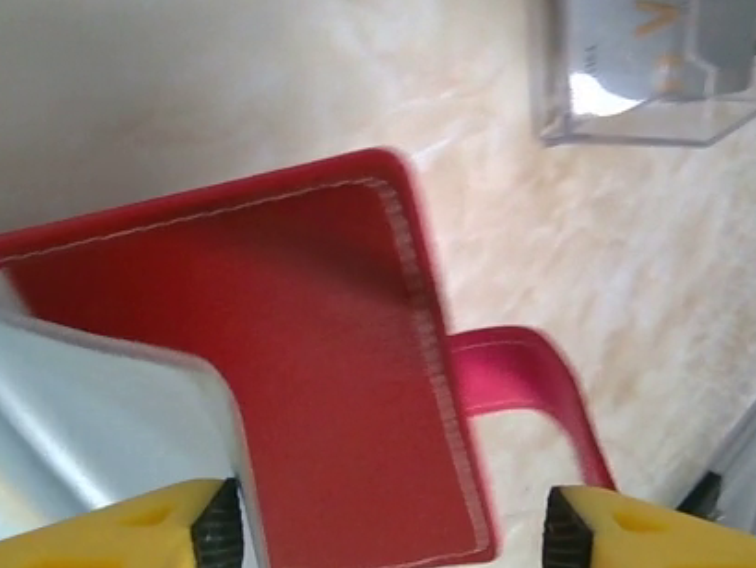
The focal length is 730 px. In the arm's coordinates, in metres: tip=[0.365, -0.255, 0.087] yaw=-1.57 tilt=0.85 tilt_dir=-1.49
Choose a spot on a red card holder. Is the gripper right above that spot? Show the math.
Red card holder: at (286, 275)
Spot straight below the gripper: (248, 424)
Gap right in the image ≈ 0.005 m
Gap up in the image ≈ 0.025 m
Image right, in the arm's axes = (cos(yaw), sin(yaw)) = (cos(-1.57), sin(-1.57)) = (0.001, -1.000)
Image up, in the arm's axes = (-sin(yaw), cos(yaw)) = (1.000, 0.001)
Move = gap right * image right + gap up * image up = 0.005 * (0.001, -1.000) + 0.025 * (1.000, 0.001) = (0.025, -0.005) m
New position = tip + move = (0.365, -0.255) + (0.025, -0.005) = (0.390, -0.260) m
Length of the move = sqrt(0.025^2 + (-0.005)^2) = 0.025 m
Lined up (within 0.02 m)? 0.025 >= 0.02, so no
